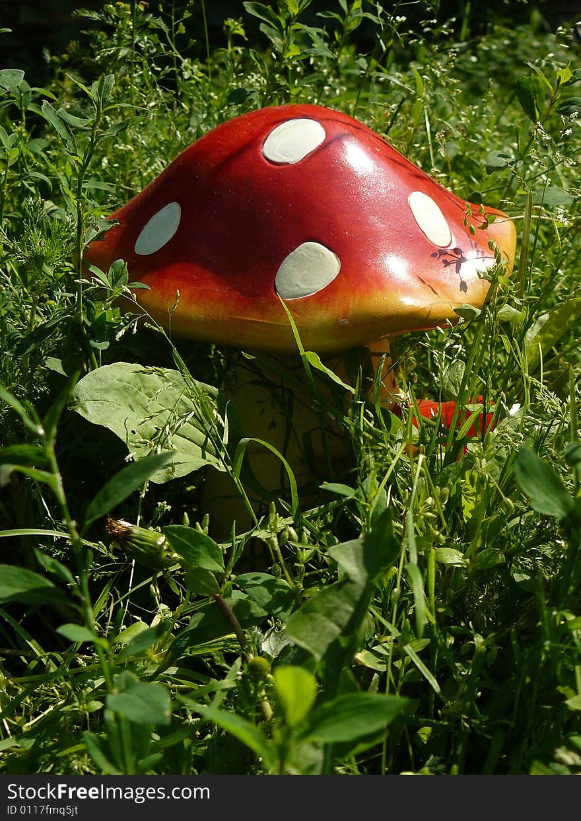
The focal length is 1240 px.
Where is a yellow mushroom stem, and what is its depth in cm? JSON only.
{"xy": [291, 429], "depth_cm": 91.5}
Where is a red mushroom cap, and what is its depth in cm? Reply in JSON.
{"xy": [301, 236], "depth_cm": 82.6}
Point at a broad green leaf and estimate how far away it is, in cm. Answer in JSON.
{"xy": [158, 415], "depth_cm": 83.0}
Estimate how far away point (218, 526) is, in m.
0.932
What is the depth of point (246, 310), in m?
0.808
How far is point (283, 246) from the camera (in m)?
0.823
